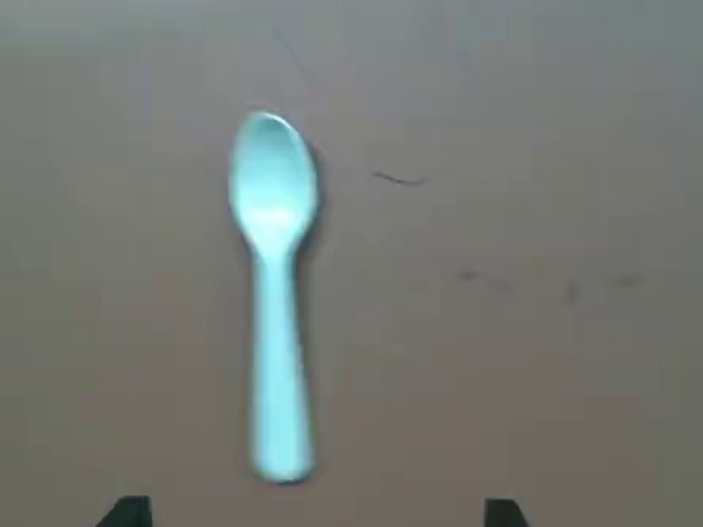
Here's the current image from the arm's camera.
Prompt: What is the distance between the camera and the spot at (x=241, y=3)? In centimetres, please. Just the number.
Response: 25.0

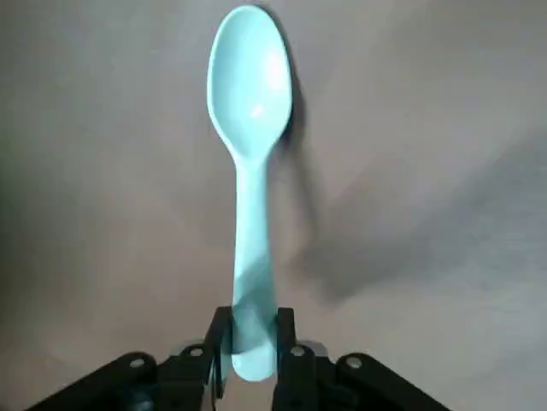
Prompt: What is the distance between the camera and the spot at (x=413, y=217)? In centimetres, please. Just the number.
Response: 15.3

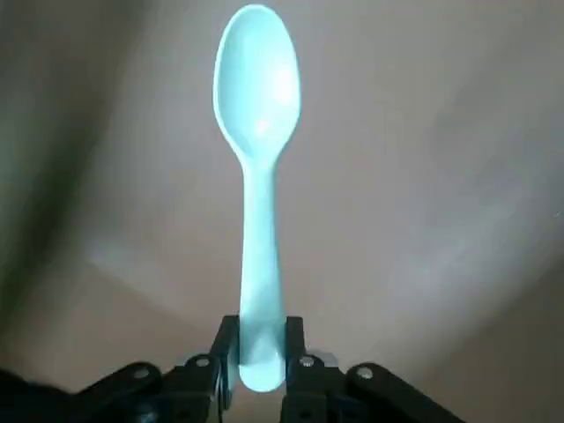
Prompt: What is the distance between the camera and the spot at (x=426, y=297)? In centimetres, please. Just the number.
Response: 46.0

